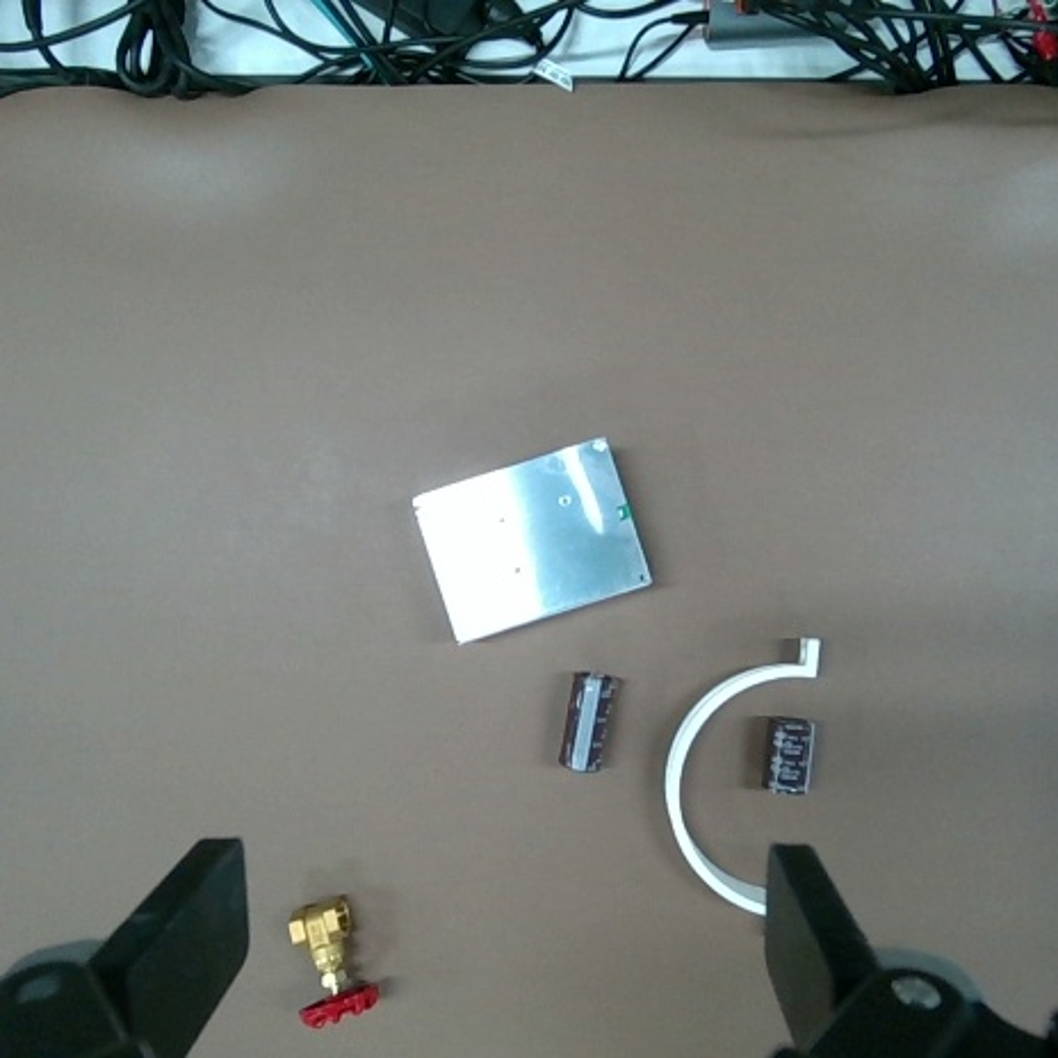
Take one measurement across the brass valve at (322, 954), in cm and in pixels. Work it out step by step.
True size ~ 7.2 cm
Opposite edges: (306, 908), (343, 1014)
Size in the image = sqrt((343 - 306)**2 + (1014 - 908)**2) = 112 px
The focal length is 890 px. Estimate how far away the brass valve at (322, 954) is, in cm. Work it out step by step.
Distance = focal length * true size / size in the image = 890 * 7.2 / 112 = 57.2 cm
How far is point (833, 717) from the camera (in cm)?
59.6
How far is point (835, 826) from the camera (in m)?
0.60
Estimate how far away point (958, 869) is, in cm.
59.3
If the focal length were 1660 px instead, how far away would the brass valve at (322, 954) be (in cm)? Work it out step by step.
Distance = focal length * true size / size in the image = 1660 * 7.2 / 112 = 106.7 cm
